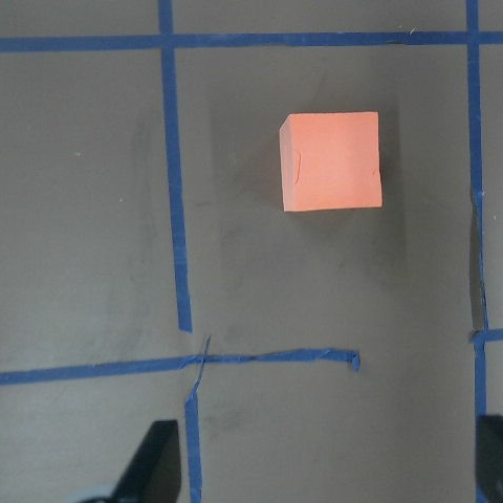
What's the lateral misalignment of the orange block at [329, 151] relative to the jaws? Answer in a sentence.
The horizontal offset in the image from the tool tip to the orange block at [329, 151] is 1.3 centimeters to the right.
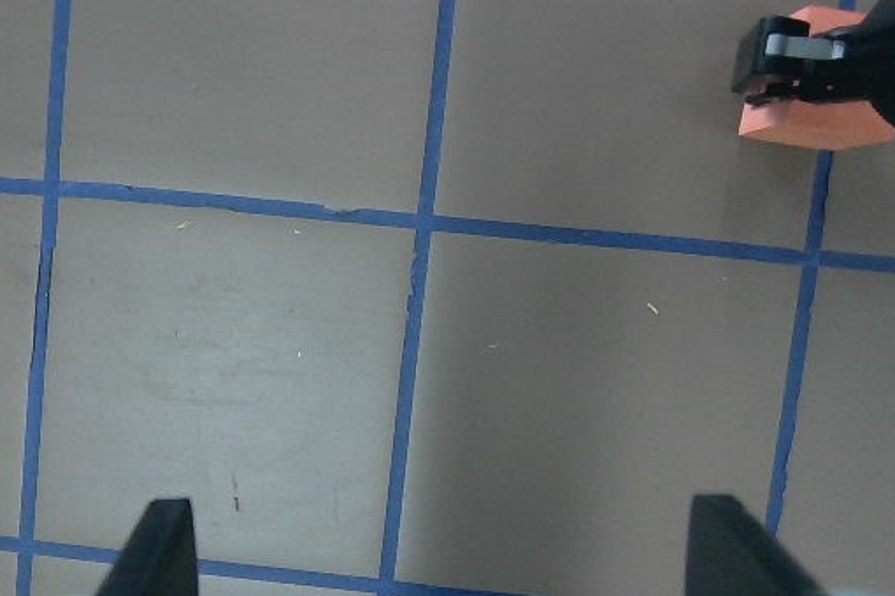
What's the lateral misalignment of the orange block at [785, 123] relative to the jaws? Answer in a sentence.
The horizontal offset in the image from the tool tip to the orange block at [785, 123] is 20.4 centimeters to the right.
